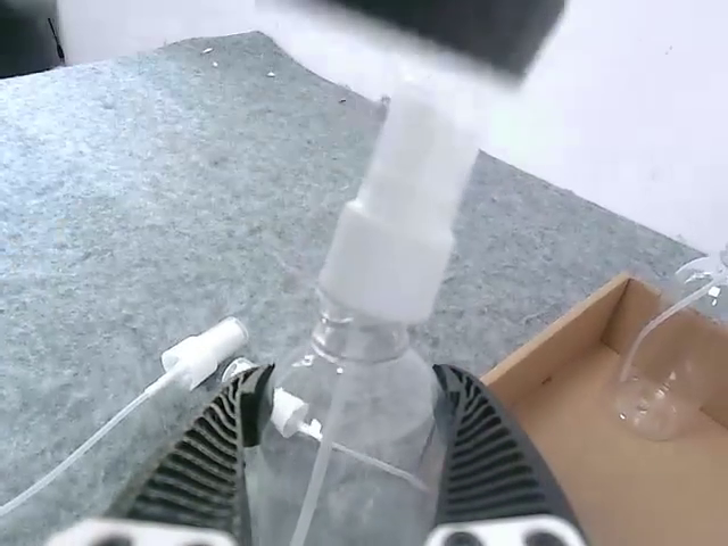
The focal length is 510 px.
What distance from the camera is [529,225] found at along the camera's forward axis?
0.47 metres

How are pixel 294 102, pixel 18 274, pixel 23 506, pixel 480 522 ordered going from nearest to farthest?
pixel 480 522 → pixel 23 506 → pixel 18 274 → pixel 294 102

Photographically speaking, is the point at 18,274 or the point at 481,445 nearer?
the point at 481,445

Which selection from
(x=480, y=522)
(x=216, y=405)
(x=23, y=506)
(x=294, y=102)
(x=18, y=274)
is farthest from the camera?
(x=294, y=102)

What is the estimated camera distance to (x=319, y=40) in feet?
2.13

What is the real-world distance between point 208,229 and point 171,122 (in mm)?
178

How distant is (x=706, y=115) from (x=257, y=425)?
19.85 inches

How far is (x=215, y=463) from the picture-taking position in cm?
9.2

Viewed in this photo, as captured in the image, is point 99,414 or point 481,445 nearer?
point 481,445

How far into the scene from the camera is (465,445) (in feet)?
0.32

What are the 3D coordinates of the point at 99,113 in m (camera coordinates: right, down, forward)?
(-0.265, -0.156, 0.498)

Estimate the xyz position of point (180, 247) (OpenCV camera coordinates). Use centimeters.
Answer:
(-14.1, -2.0, 37.6)

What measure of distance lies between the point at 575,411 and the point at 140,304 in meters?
0.28

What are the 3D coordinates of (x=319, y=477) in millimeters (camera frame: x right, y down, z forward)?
(-13, 46, 118)

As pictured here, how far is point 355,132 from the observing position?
1.772ft

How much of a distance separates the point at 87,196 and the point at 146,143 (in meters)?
0.09

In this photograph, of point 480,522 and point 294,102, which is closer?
point 480,522

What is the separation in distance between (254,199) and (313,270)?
0.10 m

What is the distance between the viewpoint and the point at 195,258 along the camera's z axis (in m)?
0.37

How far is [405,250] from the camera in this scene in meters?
0.10

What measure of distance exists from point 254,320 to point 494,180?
12.14 inches

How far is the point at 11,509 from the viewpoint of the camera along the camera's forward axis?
0.22 m

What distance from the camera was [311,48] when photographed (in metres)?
0.66
